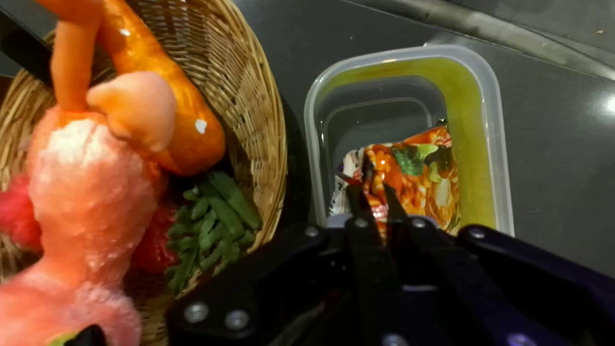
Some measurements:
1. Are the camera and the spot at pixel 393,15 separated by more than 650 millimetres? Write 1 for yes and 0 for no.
0
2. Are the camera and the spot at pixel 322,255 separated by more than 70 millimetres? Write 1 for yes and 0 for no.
1
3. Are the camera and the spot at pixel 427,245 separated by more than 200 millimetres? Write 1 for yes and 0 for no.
0
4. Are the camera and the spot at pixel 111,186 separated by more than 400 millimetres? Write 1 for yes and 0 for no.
0
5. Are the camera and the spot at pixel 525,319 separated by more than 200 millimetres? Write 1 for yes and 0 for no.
0
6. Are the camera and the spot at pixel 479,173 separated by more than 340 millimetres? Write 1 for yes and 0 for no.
0
